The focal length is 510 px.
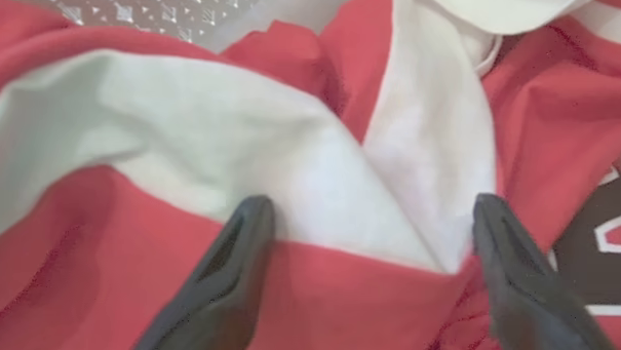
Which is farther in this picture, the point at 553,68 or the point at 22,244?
the point at 553,68

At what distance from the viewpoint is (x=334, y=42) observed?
5.65 inches

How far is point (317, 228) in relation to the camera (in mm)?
108

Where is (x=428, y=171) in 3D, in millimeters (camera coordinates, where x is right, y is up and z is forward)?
(29, 1, 120)

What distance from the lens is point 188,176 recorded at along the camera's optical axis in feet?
0.394

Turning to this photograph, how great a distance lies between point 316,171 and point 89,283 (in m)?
0.061

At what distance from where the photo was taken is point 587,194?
14.8 cm

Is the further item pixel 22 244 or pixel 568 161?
pixel 568 161

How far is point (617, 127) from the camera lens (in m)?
0.148

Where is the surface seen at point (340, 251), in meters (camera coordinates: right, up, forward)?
(0.006, -0.016, 0.107)

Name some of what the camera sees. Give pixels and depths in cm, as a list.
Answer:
- red clothing (92, 278): 12.7 cm

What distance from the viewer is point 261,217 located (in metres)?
0.105

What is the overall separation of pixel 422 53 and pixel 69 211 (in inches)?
3.70

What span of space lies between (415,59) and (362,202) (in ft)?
0.148

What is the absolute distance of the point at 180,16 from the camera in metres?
0.184

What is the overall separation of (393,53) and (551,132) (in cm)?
6.1

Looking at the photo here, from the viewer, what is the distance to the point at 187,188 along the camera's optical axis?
122mm
